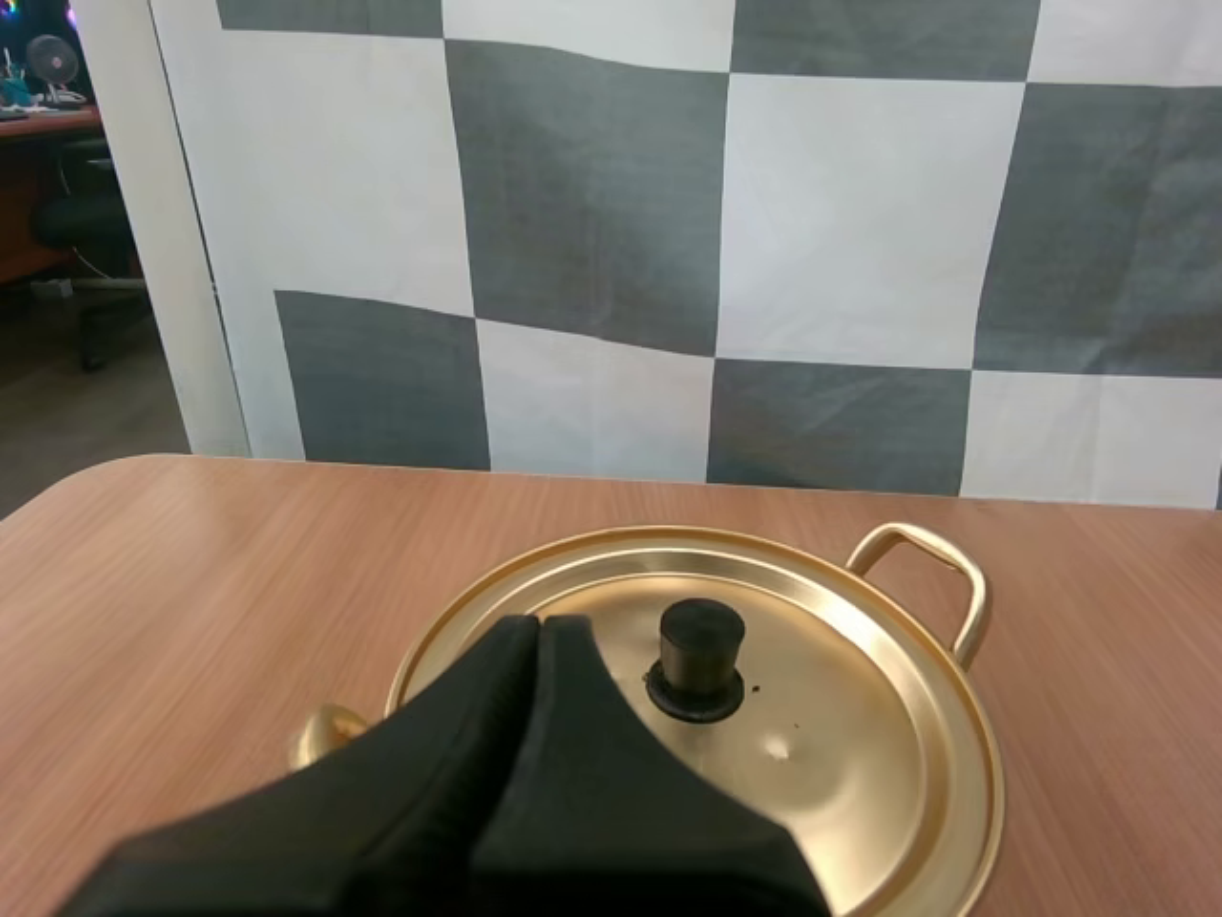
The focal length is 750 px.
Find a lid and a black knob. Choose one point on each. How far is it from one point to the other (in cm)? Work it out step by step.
Lid: pixel (842, 725), depth ≈ 21.6 cm
Black knob: pixel (694, 682), depth ≈ 22.0 cm
Offset in the image plane ≈ 4.5 cm
Depth offset = 22.0 - 21.6 = 0.4 cm
Distance = √(offset in the image plane² + depth offset²) = √(4.5² + 0.4²) = 4.5 cm
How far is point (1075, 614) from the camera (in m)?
0.363
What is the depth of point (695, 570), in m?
0.285
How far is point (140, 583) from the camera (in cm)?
36.4
